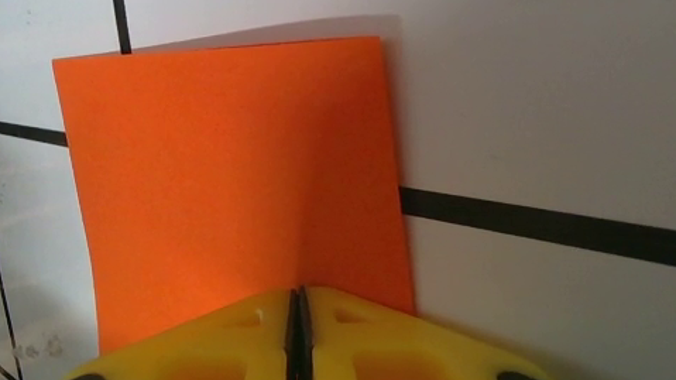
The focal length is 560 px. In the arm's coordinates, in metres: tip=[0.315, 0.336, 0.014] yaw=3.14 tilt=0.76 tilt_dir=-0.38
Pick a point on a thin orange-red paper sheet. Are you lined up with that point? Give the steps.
Thin orange-red paper sheet: pixel (237, 175)
Where the gripper would land if it went straight down: (308, 311)
Error right in the image ≈ -0.013 m
Error up in the image ≈ 0.022 m
Image right, in the arm's axes = (cos(yaw), sin(yaw)) = (cos(3.14), sin(3.14)) = (-1.000, 0.002)
Image up, in the arm's axes = (-sin(yaw), cos(yaw)) = (-0.002, -1.000)
Move = error right * image right + error up * image up = -0.013 * (-1.000, 0.002) + 0.022 * (-0.002, -1.000) = (0.013, -0.022) m
Goal = tip + move = (0.315, 0.336) + (0.013, -0.022) = (0.328, 0.314) m
Distance to move = sqrt(0.013^2 + (-0.022)^2) = 0.026 m
Lined up (within 0.02 m)? 0.026 >= 0.02, so no
